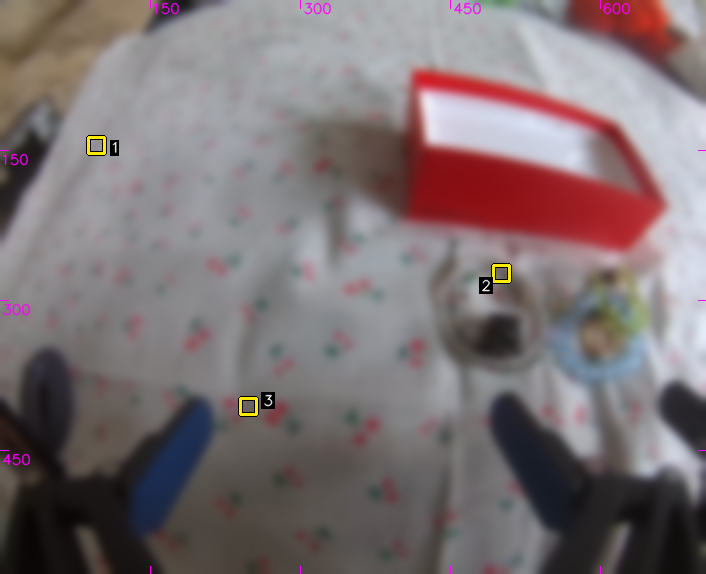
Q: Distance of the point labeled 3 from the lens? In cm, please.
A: It's 14.3 cm away.
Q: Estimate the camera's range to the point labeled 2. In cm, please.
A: Roughly 17.4 cm from the viewpoint.
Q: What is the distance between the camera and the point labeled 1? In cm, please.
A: I'd say 27.5 cm.
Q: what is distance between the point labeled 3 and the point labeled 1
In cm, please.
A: ~38.2 cm
